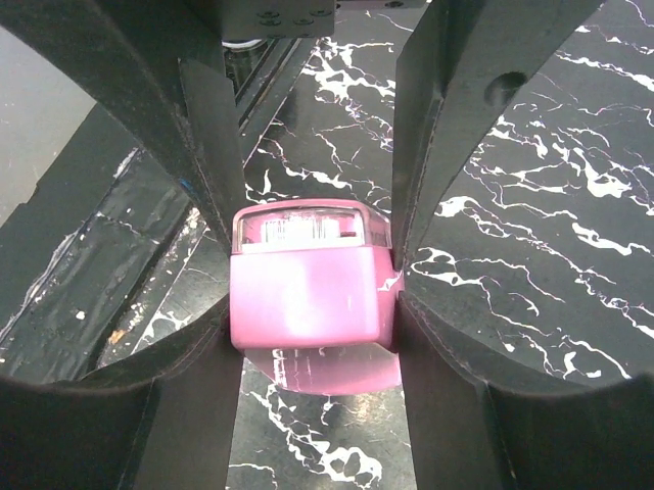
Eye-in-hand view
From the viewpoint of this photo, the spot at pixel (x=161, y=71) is 8.4 centimetres away.
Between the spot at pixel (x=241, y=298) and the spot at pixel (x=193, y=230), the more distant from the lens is the spot at pixel (x=193, y=230).
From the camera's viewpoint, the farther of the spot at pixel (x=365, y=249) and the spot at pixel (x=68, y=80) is the spot at pixel (x=68, y=80).
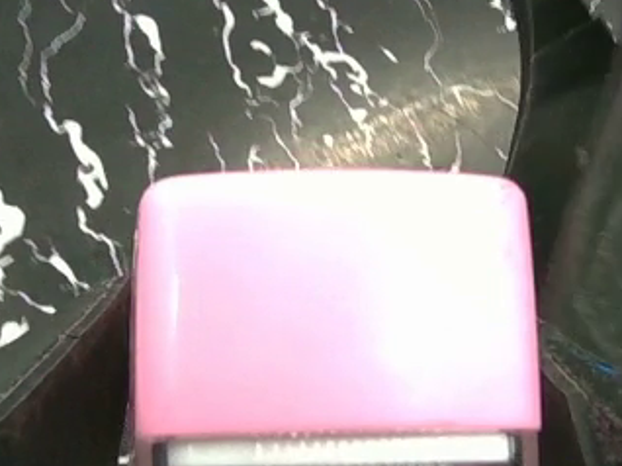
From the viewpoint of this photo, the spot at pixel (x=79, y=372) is 10.7 centimetres away.
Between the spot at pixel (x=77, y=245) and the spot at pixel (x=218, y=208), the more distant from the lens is the spot at pixel (x=77, y=245).
